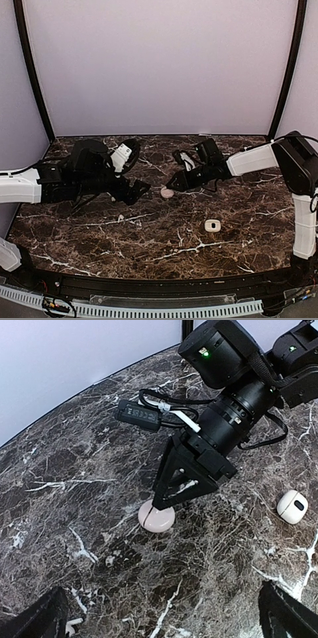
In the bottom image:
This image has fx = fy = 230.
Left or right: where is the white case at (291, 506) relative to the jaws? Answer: right
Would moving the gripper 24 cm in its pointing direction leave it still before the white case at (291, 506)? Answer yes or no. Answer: no
